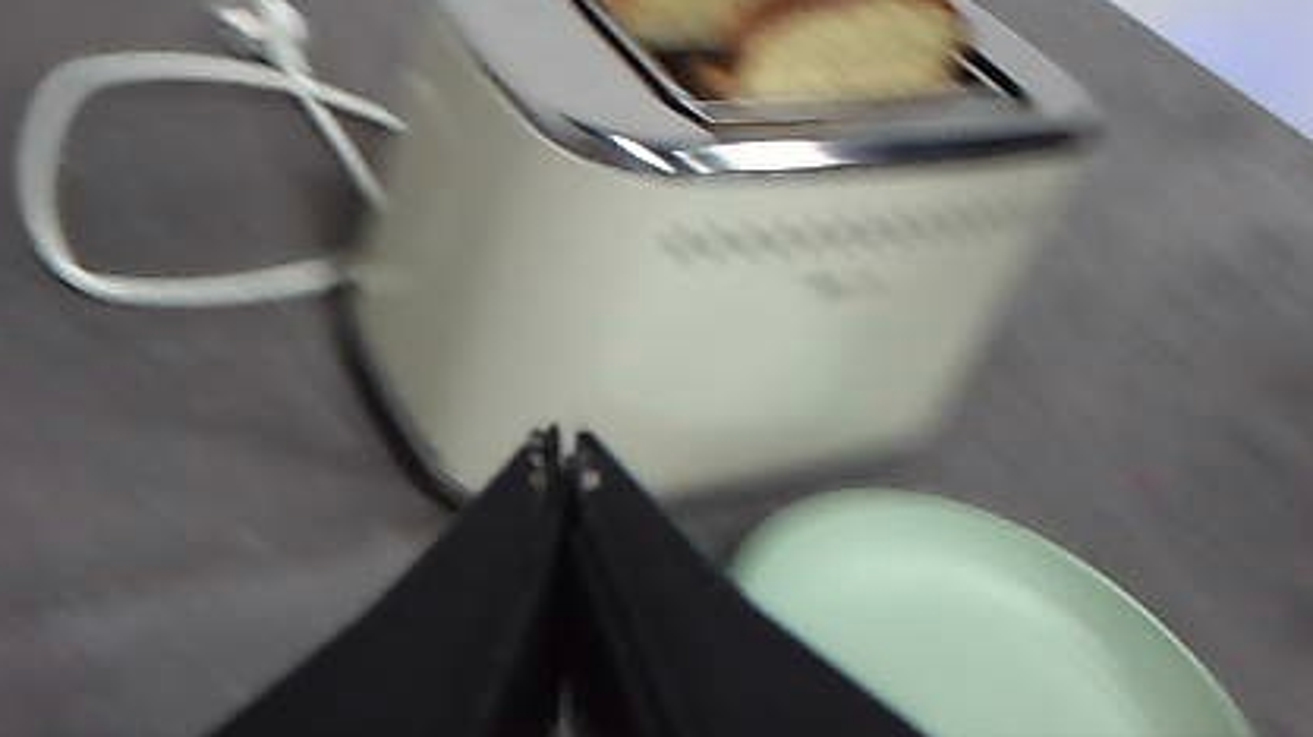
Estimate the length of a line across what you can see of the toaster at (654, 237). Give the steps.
Real size ≈ 24.5 cm
Endpoints: (382, 208), (1018, 276)
Size in the image = sqrt((1018 - 382)^2 + (276 - 208)^2) = 640 px
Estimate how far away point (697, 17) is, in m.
0.529
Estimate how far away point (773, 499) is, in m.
0.584
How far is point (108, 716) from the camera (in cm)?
43.3
